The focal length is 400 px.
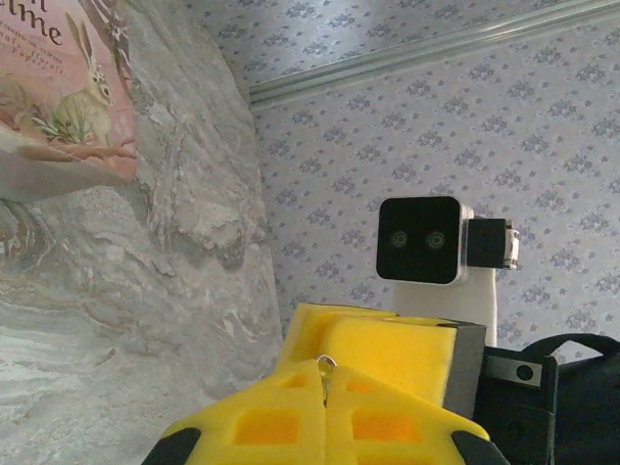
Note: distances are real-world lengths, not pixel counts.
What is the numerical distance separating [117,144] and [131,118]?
3.1cm

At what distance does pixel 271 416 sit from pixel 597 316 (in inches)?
33.01

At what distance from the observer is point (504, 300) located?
2.467 feet

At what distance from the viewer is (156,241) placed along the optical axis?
43.7 centimetres

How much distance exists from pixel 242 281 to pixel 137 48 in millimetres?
351

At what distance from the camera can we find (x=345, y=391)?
0.249ft

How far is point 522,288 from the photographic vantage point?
2.451 ft

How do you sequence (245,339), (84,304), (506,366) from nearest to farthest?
(506,366), (84,304), (245,339)

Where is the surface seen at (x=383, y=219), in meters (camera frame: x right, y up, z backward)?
(0.037, 0.007, -0.201)

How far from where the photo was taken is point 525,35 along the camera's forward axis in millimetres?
811

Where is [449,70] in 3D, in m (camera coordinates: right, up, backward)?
(0.295, 0.343, -0.838)

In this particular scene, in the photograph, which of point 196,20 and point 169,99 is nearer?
point 169,99

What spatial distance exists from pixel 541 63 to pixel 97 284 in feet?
2.885

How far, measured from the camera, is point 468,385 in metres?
0.135

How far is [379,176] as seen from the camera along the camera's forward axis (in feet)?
2.775

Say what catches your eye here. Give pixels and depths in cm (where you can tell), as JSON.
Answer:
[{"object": "small metal ring", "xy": [326, 364]}, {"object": "book", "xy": [49, 84], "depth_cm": 22.2}]

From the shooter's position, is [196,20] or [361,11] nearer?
[196,20]

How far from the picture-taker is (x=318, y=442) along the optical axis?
0.196 feet
